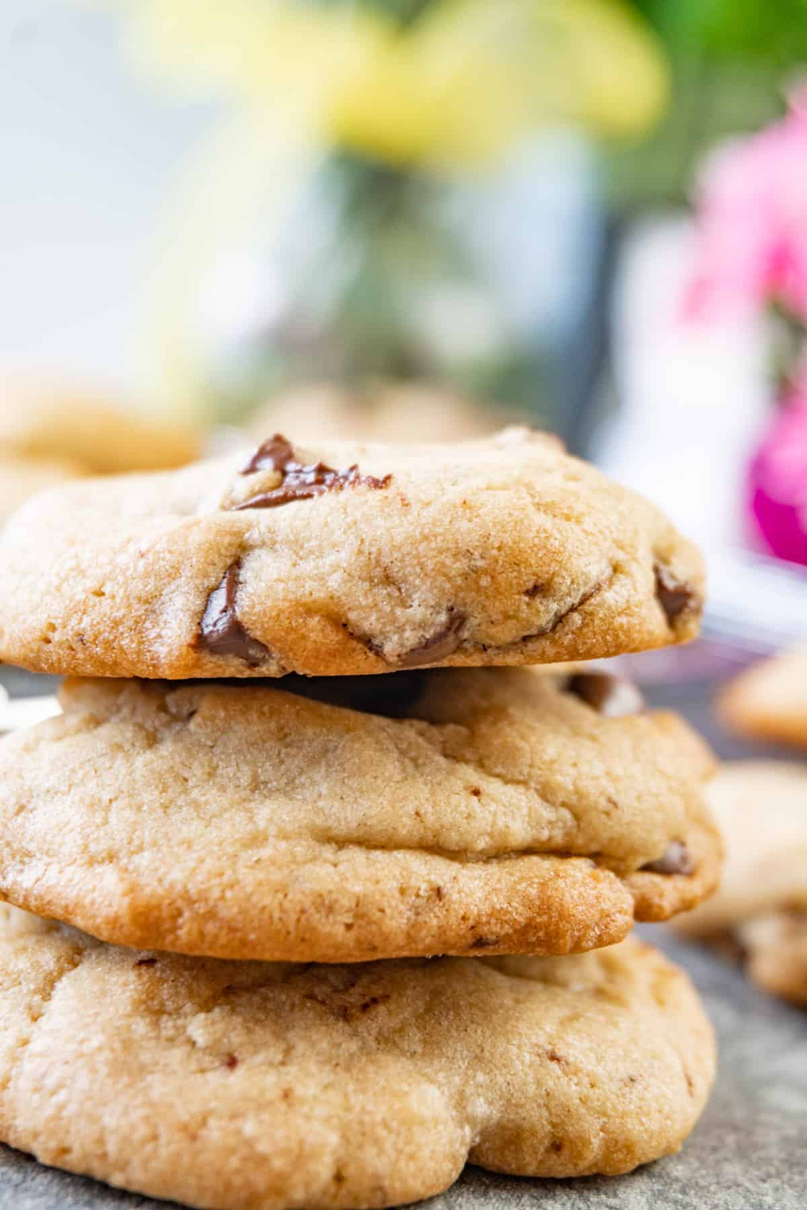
Q1. Figure out the length of the melted chocolate chunk at pixel (299, 477).
A1. 0.7 inches.

Q2. Can you estimate how far the background cookie at pixel (374, 413) is from the melted chocolate chunk at pixel (299, 477)?
A2. 9.7 inches.

Q3. What is the distance between the camera and the background cookie at pixel (374, 413)?
A3. 18.6 inches.

Q4. Camera distance of the melted chocolate chunk at pixel (299, 477)?
A4. 9.1 inches.

